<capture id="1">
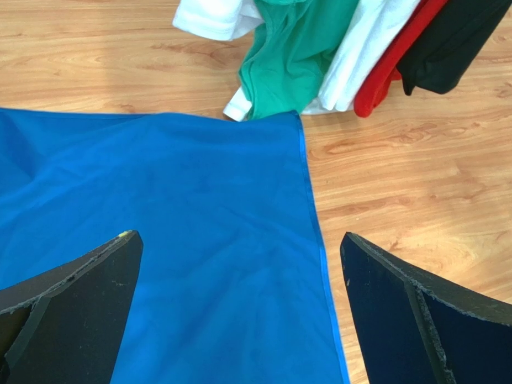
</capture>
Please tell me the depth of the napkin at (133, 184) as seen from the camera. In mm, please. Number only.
440
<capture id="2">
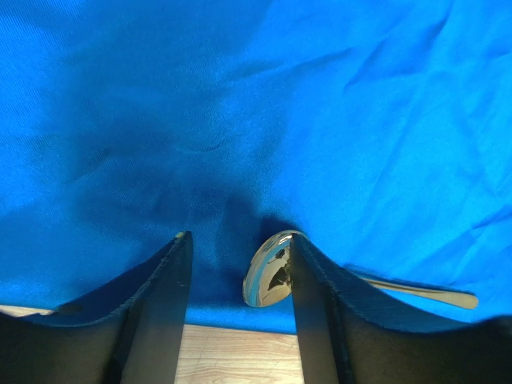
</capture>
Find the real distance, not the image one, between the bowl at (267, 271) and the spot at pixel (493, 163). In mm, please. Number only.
171
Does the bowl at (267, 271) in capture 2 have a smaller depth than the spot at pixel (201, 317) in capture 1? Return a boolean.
true
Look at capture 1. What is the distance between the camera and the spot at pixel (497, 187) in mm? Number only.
565
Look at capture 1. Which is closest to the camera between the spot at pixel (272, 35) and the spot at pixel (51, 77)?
spot at pixel (272, 35)
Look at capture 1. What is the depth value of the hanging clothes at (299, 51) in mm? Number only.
495
